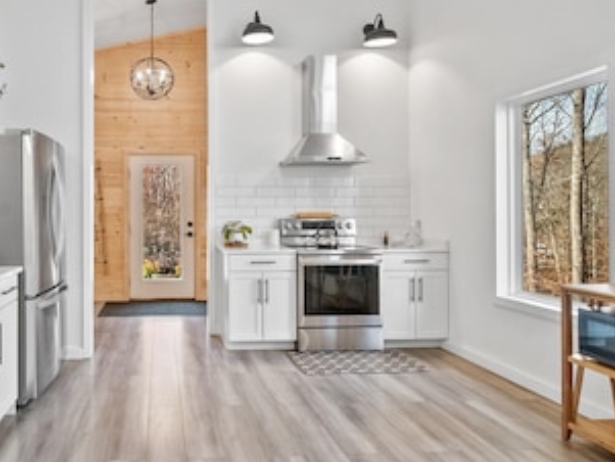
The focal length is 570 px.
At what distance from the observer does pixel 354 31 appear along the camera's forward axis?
5.47 meters

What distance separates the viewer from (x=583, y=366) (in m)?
3.12

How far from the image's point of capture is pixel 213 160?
5169mm

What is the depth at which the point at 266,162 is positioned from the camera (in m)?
5.30

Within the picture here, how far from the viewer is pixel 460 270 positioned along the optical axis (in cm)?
489

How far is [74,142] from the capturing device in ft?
13.3

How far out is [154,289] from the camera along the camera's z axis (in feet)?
24.2

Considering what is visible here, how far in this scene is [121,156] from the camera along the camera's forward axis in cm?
708

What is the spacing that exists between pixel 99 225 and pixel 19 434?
4694mm

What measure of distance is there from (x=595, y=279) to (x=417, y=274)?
1473 millimetres

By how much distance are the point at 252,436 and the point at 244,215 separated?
2596 mm

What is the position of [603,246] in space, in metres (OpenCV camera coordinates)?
(1.58, 0.07, 3.63)

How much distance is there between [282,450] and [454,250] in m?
2.65

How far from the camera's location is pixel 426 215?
5.35 meters

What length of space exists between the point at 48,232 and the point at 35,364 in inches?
32.2

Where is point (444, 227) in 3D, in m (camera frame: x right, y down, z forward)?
(1.06, -0.04, 5.08)

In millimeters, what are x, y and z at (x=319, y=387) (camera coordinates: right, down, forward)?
(44, 1025, 3894)

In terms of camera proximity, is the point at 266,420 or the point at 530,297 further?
the point at 530,297

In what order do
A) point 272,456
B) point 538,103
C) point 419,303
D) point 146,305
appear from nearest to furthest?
point 272,456, point 538,103, point 419,303, point 146,305

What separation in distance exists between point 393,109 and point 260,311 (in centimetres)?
228

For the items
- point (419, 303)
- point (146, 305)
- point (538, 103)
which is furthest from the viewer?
point (146, 305)

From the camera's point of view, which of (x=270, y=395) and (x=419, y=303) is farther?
(x=419, y=303)

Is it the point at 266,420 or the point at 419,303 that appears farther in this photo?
the point at 419,303
